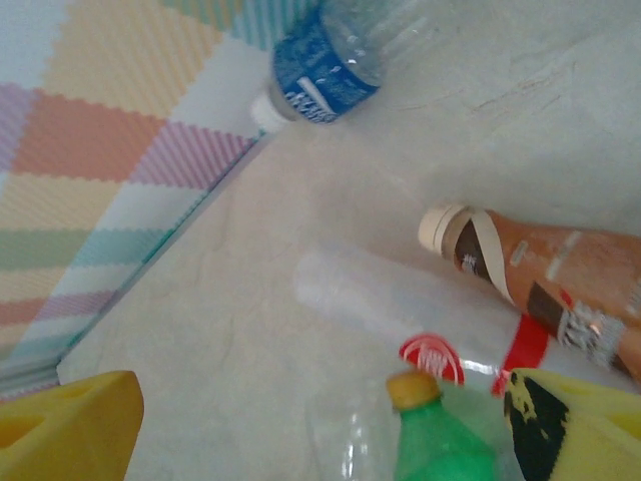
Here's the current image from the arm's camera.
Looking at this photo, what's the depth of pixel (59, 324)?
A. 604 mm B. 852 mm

A

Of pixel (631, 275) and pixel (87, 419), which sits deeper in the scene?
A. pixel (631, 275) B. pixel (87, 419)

A

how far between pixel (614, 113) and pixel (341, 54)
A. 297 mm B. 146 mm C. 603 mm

B

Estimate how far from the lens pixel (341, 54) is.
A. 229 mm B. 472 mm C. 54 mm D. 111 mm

A

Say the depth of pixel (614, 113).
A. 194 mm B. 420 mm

A

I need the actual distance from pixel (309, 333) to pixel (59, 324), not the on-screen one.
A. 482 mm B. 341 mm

A

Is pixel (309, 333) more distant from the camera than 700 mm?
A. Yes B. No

B

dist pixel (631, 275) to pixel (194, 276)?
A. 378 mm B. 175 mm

A

